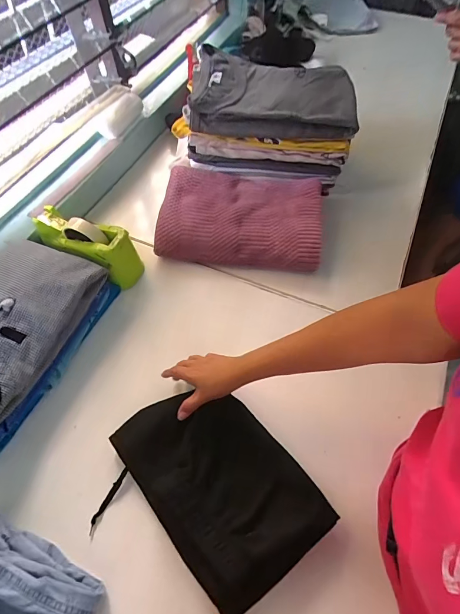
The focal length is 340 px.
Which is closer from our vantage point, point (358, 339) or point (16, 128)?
point (358, 339)

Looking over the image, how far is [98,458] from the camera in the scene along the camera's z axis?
2.116ft

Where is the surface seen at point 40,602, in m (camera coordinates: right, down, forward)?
(-0.217, 0.339, 0.388)

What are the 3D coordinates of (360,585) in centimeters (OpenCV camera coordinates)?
(17.8, 37.9, 46.3)

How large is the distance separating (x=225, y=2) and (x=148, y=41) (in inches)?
14.19

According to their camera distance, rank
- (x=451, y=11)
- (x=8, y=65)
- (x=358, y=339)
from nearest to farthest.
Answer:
(x=358, y=339)
(x=451, y=11)
(x=8, y=65)

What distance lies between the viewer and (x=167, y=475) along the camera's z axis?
18.76 inches

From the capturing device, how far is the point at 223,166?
0.767 m

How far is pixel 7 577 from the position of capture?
1.282 ft

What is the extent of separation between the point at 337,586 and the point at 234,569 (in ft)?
0.539

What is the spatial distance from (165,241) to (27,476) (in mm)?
485

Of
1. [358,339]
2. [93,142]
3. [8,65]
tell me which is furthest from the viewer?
[93,142]

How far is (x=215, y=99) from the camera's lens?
2.252ft

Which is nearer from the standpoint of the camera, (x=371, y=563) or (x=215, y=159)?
(x=371, y=563)

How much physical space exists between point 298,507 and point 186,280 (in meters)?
0.442

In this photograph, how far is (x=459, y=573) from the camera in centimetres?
21.6

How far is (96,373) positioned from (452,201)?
37.22 inches

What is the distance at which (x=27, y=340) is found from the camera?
53.1 centimetres

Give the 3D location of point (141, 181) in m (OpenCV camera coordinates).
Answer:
(-0.285, -0.402, 1.114)

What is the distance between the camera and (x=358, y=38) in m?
1.218

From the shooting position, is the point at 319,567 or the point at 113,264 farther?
the point at 113,264

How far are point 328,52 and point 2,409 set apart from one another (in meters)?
1.370

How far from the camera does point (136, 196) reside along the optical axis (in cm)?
115.1
